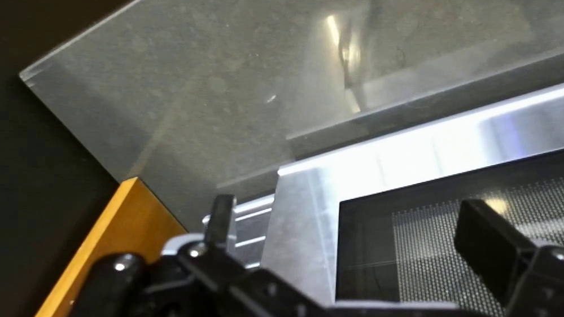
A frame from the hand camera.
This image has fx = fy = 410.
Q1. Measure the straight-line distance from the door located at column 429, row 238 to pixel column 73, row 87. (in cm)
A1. 28.2

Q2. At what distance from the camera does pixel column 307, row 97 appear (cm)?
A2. 29.5

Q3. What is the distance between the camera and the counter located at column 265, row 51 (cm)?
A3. 27.9

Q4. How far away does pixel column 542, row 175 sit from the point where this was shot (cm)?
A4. 20.7

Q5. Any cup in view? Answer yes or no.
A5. No

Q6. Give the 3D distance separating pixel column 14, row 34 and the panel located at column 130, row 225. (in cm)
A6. 18.5

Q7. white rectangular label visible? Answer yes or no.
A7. No

